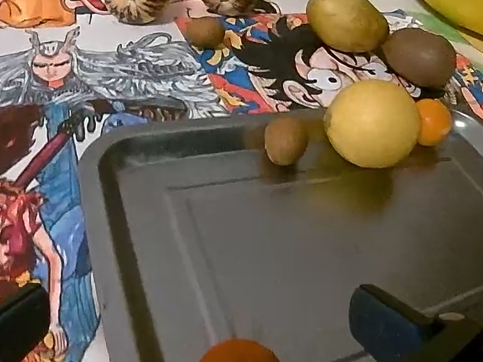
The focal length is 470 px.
the small kiwi_width: 29 millimeters
viewer distance to the small kiwi: 271 millimeters
